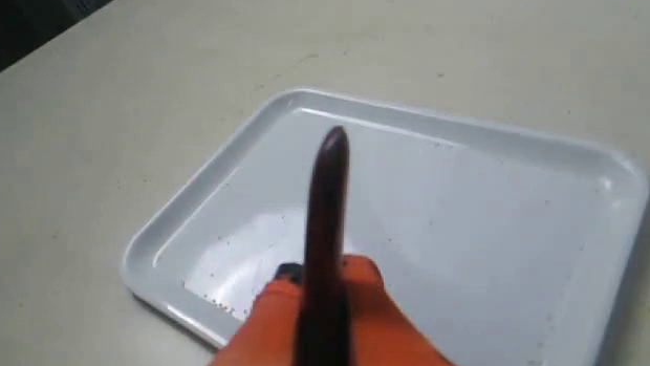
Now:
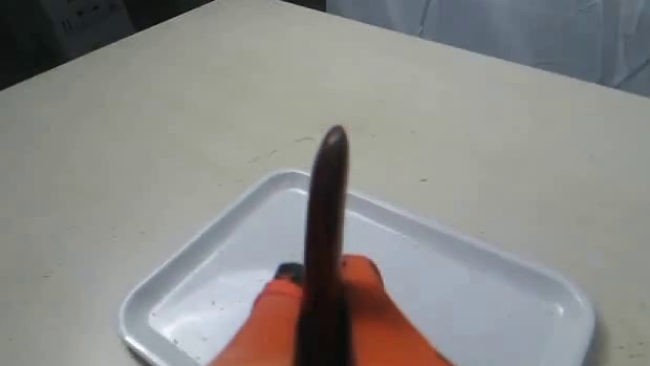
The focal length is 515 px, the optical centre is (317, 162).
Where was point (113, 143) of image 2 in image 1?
[113, 97]
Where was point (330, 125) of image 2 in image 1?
[336, 37]
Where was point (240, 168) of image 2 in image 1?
[242, 98]
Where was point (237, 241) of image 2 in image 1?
[242, 173]
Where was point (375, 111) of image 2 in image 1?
[385, 13]
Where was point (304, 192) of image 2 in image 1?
[312, 112]
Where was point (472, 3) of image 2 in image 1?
out of view
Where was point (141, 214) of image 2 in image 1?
[142, 162]
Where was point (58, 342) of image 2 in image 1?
[65, 300]
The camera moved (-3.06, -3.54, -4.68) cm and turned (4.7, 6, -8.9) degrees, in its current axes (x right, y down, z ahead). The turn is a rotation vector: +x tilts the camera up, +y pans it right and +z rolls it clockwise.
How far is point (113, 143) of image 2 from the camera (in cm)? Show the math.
Match in image 1: (113, 97)
Lens distortion: small
Without the rotation = (113, 97) rotated by (-4.7, -6, 8.9) degrees = (60, 101)
Shift in x = 60 - 113 = -53 px
Pixels from centre = 60 - 317 = -257 px
Depth = (focal length · move right - pixels from centre · move ahead) / shift = (515 · (-3.06) - (-257) · (-4.68)) / (-53) = (-1575.9 - 1202.76) / (-53) = -2778.66 / (-53) = 52.4 cm
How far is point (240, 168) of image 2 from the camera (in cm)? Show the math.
Match in image 1: (242, 98)
Lens distortion: small
Without the rotation = (242, 98) rotated by (-4.7, -6, 8.9) degrees = (195, 124)
Shift in x = 195 - 240 = -45 px
Pixels from centre = 195 - 317 = -122 px
Depth = (focal length · move right - pixels from centre · move ahead) / shift = (515 · (-3.06) - (-122) · (-4.68)) / (-45) = (-1575.9 - 570.96) / (-45) = -2146.86 / (-45) = 47.7 cm
